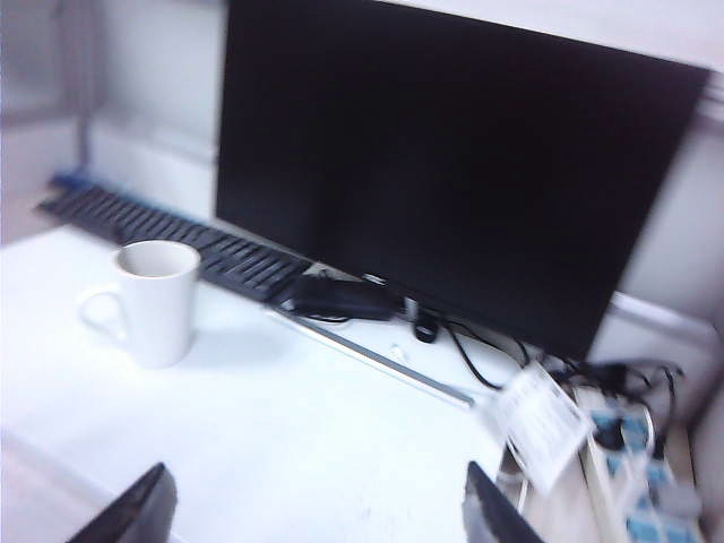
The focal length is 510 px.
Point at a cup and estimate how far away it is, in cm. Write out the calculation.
Position in the image: (164, 328)
Edge pixels: (113, 267), (191, 324)
Span in pixels = sqrt((191 - 113)^2 + (324 - 267)^2) = 97 px
Real span ≈ 10.3 cm
Distance = focal length * real span / span in pixels = 510 * 10.3 / 97 = 54.2 cm
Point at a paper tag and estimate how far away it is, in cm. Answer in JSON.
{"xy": [546, 429], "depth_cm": 61.0}
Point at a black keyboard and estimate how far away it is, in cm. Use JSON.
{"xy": [255, 270], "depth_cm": 75.9}
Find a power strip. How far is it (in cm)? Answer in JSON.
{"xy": [619, 477], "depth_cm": 56.7}
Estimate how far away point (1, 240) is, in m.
0.852
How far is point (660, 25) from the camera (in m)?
0.622
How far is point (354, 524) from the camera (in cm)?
45.3
